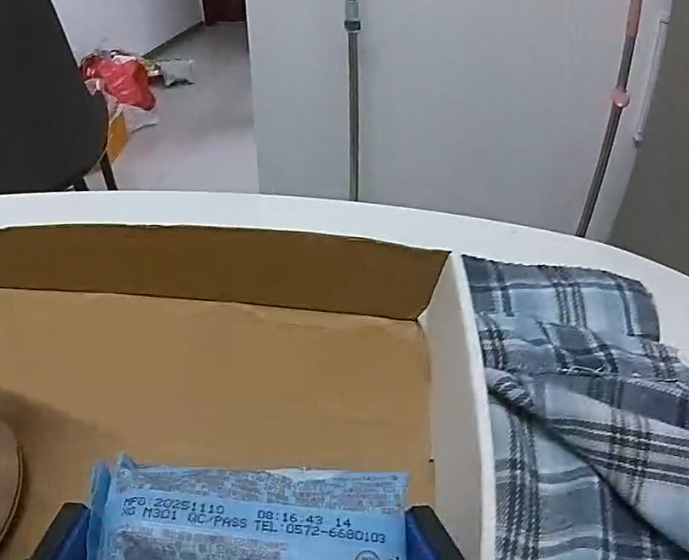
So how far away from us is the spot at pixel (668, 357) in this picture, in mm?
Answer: 230 mm
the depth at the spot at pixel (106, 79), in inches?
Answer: 80.0 in
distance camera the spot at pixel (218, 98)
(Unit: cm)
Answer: 248.0 cm
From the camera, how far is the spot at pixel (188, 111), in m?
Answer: 2.347 m
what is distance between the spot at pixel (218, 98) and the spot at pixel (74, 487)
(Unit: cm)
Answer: 258.0 cm
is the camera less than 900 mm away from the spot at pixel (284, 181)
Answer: Nope
